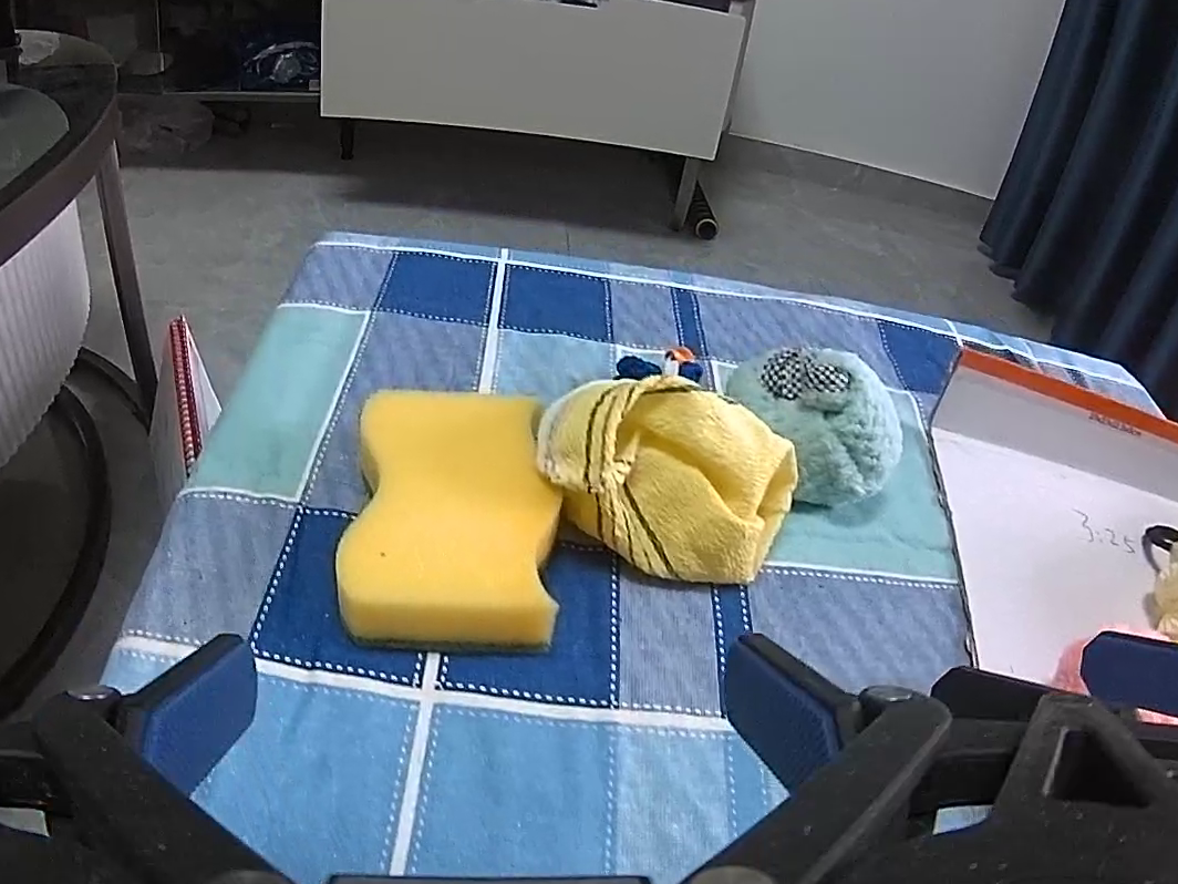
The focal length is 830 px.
In camera terms, the target is the fluffy light-blue plush toy located at (825, 403): what left/right, up/down and forward/back move should the yellow sponge located at (443, 553) make to get there? right by 141mm, up by 50mm, forward by 44mm
Fingers open to 35mm. Is the yellow sponge located at (443, 553) too wide for them? Yes or no? yes
Which horizontal direction in the frame leads the yellow sponge located at (443, 553) to the striped yellow cloth located at (671, 473)? right
